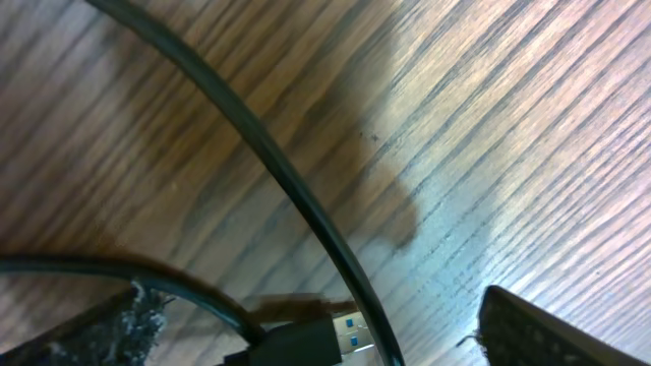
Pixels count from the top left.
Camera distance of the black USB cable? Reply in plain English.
The black USB cable has a depth from the camera of 7.5 centimetres.
